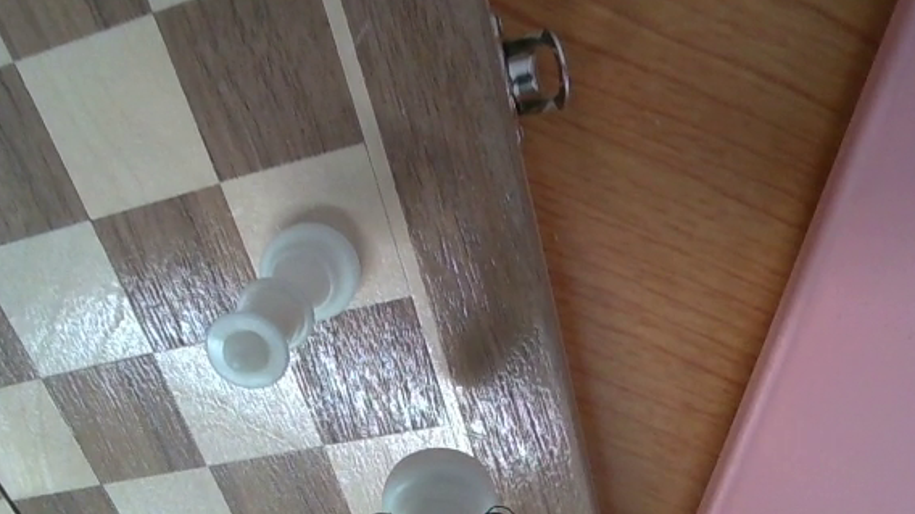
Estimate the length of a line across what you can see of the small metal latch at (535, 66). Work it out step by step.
Real size ≈ 1.4 cm
Edges: (529, 35), (544, 111)
Size in pixels = sqrt((544 - 529)^2 + (111 - 35)^2) = 77 px
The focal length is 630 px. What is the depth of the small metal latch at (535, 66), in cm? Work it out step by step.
Distance from the camera = focal length * real size / size in pixels = 630 * 1.4 / 77 = 11.5 cm
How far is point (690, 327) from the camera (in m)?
0.15
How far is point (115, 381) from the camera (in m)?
0.14
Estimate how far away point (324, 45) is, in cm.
10.8
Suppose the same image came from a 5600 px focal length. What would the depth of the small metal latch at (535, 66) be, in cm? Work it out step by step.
Distance from the camera = focal length * real size / size in pixels = 5600 * 1.4 / 77 = 101.8 cm
